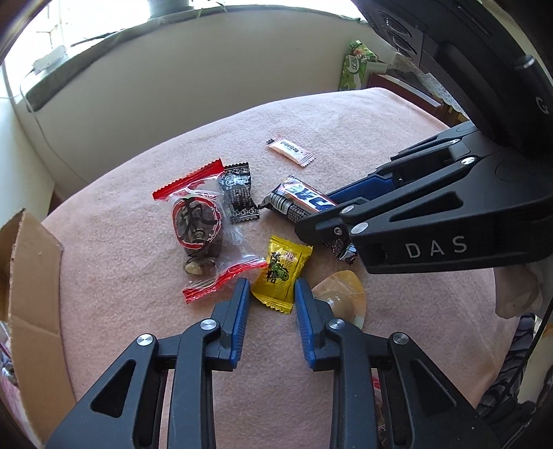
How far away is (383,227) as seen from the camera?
0.200 feet

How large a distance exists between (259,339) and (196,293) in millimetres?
46

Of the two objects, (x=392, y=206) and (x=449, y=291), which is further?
(x=449, y=291)

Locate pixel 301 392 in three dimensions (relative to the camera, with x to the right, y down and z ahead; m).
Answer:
(0.016, 0.089, 0.090)

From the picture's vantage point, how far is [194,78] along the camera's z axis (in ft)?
1.519

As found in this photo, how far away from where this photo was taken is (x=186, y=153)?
19.8 cm

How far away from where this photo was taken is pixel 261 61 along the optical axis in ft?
1.725

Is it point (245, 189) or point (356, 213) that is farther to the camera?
point (245, 189)

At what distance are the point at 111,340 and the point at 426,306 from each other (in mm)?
219

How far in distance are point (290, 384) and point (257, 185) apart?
0.479ft

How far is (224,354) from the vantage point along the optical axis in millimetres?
64

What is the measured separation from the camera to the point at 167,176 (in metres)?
0.179

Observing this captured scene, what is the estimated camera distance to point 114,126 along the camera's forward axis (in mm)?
416

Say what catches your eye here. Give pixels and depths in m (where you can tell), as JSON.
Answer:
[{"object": "clear red-edged date packet", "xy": [198, 228]}, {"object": "yellow candy", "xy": [280, 272], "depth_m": 0.124}, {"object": "green pack", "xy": [354, 66], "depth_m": 0.631}, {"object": "open cardboard box", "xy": [24, 293]}, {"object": "round tan jelly cup", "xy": [339, 299], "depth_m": 0.108}, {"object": "pink sachet", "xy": [289, 150], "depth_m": 0.191}]

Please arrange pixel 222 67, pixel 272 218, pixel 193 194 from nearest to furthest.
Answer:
1. pixel 193 194
2. pixel 272 218
3. pixel 222 67

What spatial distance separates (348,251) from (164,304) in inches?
4.76

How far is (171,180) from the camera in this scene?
0.176 metres

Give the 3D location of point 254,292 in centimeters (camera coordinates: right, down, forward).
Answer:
(-1.1, 3.8, 12.4)
